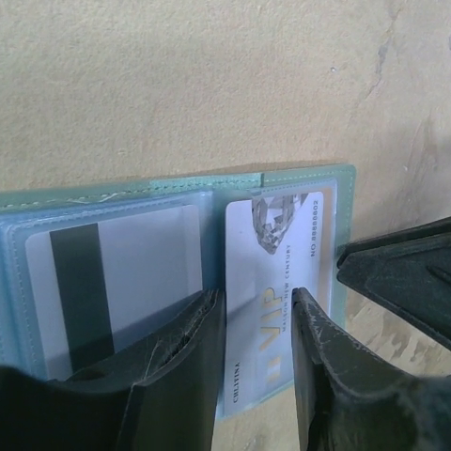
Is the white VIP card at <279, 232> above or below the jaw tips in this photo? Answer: above
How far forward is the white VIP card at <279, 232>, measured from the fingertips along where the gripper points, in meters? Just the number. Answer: 0.030
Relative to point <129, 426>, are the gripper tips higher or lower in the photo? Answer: higher
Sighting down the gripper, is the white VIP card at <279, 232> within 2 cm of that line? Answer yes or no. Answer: yes
